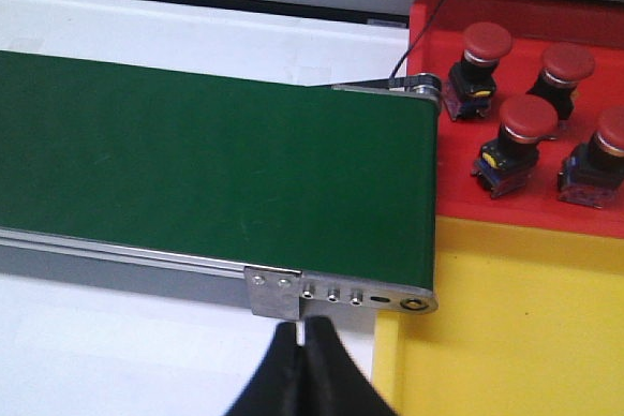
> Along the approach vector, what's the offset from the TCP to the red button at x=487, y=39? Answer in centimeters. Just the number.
32.4
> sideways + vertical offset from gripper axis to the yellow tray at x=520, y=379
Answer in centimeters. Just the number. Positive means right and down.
[13.7, 14.4]
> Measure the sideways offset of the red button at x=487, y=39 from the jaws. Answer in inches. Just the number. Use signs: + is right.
5.3
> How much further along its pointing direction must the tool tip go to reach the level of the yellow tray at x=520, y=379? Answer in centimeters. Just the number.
18.4
